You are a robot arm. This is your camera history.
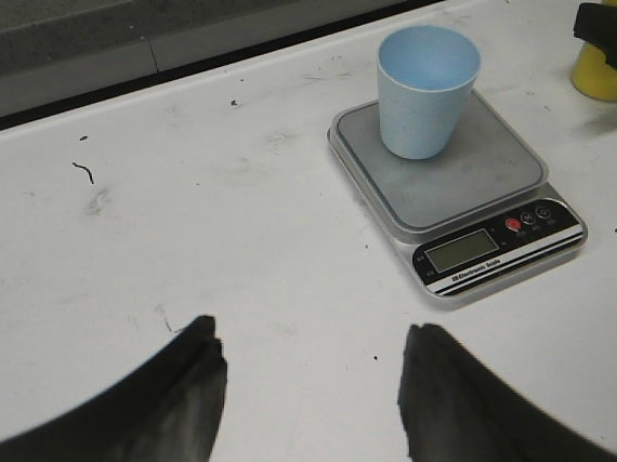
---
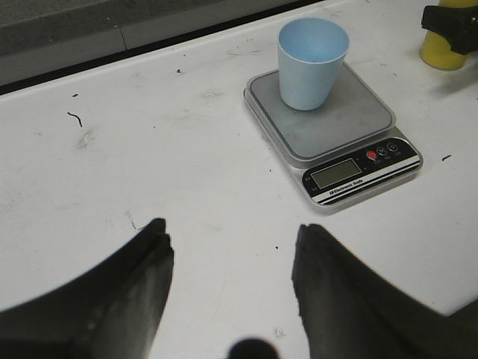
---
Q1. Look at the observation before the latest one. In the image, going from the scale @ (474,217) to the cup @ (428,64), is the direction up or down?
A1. Up

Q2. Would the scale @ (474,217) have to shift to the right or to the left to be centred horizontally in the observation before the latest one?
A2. Left

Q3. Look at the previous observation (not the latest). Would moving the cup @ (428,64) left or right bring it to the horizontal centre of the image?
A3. Left

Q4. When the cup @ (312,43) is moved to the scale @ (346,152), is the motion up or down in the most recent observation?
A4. Down

